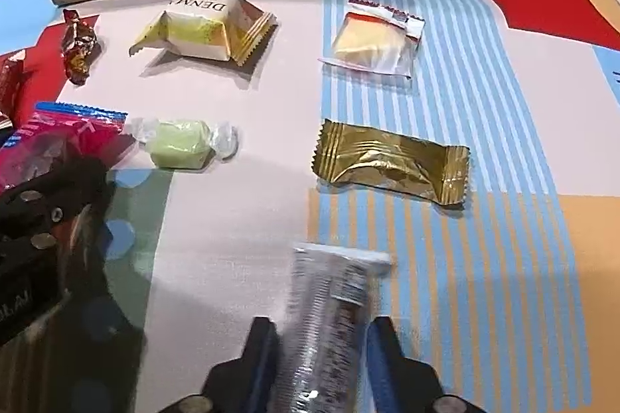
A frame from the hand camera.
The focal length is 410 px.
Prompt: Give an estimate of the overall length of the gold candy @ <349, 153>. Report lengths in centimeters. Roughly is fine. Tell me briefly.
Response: The object referred to as the gold candy @ <349, 153> is roughly 6 cm long.

